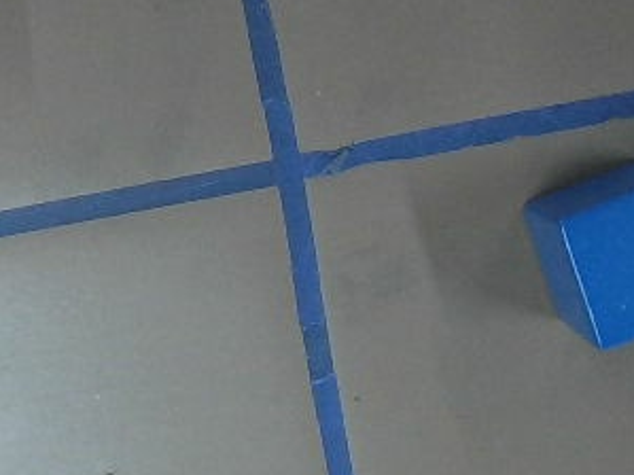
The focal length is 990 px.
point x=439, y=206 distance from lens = 38 centimetres
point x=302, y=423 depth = 39 centimetres
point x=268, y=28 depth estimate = 37 centimetres
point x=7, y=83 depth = 37 centimetres
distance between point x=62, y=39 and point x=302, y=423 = 17 centimetres
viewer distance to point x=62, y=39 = 37 centimetres
